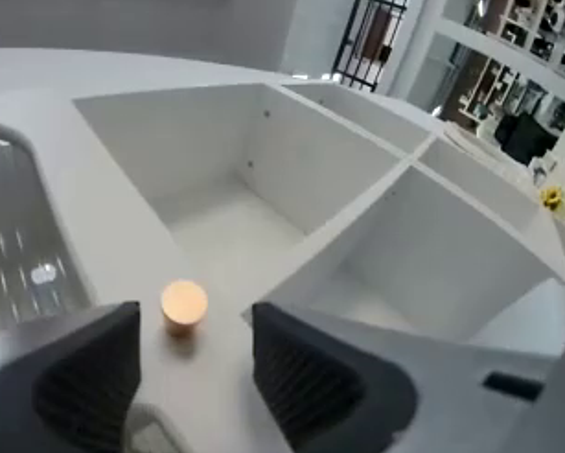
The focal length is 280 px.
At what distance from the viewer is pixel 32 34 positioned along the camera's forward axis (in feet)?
6.53

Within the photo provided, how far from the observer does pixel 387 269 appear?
0.52 m

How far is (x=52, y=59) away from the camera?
885 mm

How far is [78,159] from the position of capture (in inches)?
6.77

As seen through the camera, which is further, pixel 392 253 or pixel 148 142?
pixel 392 253

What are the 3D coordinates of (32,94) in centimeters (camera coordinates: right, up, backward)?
(-27.7, 14.0, -20.5)

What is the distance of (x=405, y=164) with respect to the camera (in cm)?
42.3

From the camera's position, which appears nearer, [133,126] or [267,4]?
[133,126]

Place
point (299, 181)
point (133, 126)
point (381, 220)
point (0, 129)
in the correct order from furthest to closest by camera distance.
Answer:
point (299, 181) → point (381, 220) → point (133, 126) → point (0, 129)

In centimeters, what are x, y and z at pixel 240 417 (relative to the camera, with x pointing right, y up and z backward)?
(-1.4, -8.3, -11.2)

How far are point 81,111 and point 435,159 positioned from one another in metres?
0.73

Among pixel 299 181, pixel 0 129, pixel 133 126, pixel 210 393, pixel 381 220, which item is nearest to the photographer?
pixel 210 393

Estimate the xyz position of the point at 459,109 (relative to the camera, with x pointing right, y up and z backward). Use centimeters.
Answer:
(424.0, 247.0, -589.1)

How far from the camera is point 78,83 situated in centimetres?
75.9

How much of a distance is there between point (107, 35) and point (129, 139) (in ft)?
13.57

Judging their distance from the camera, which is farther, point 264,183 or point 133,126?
point 264,183

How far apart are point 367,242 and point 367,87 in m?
4.78

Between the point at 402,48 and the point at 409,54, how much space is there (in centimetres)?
13.9

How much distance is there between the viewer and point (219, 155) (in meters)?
0.56

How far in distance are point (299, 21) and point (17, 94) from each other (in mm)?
5573

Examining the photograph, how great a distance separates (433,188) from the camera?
0.42 metres

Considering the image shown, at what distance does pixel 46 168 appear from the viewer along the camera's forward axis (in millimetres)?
153

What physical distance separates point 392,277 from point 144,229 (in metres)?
0.47
